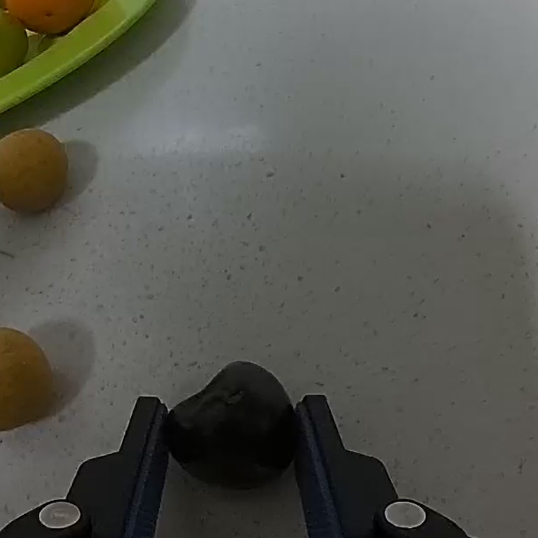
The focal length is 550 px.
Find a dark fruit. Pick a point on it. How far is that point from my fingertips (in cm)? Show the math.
Where the fingertips would meet: at (234, 417), depth ≈ 12.9 cm
Dark fruit: at (233, 425), depth ≈ 10.7 cm
Ahead = object depth - fingertip depth = 10.7 - 12.9 = -2.2 cm
Right of the fingertips ≈ 0.0 cm
Down from the fingertips ≈ -0.5 cm
Distance = √(ahead² + right² + down²) = √((-2.2)² + 0.0² + (-0.5)²) = 2.3 cm
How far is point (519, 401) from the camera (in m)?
0.122
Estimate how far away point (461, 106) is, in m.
0.179
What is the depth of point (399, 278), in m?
0.145
